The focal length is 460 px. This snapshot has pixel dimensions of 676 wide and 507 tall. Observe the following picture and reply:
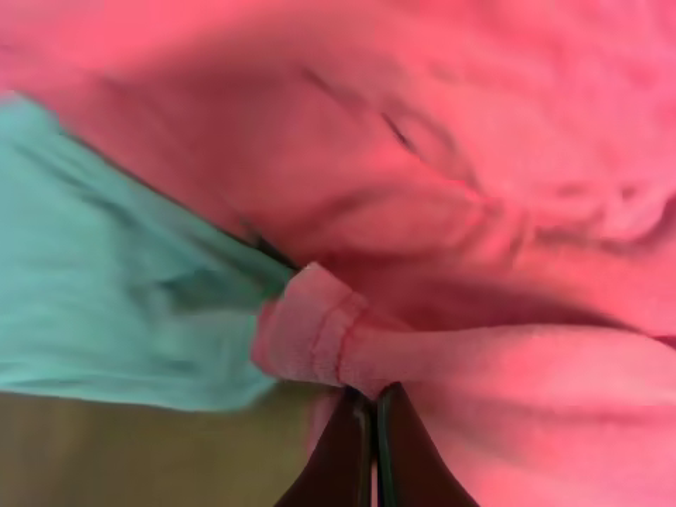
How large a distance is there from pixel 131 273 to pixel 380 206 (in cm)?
12.9

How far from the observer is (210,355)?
0.21 meters

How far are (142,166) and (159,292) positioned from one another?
6.6 cm

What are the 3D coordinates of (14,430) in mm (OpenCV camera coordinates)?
(-155, 85, 231)

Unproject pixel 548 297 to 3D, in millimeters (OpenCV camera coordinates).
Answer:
(85, 18, 178)

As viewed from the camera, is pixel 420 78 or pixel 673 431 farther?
pixel 420 78

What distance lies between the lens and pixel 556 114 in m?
0.19

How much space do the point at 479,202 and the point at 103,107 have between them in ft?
0.68

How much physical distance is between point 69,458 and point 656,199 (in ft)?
0.93

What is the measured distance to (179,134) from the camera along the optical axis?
244 millimetres

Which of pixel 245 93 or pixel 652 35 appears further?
pixel 245 93

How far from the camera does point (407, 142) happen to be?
0.668ft

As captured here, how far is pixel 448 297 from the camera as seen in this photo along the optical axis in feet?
0.62

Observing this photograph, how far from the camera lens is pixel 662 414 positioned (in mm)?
155

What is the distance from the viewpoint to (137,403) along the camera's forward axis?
219 mm

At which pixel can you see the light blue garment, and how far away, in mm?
[65,268], 244 mm

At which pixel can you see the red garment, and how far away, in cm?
(559, 211), 18.4 cm

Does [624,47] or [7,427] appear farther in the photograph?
[7,427]

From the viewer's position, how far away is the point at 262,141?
0.23 metres
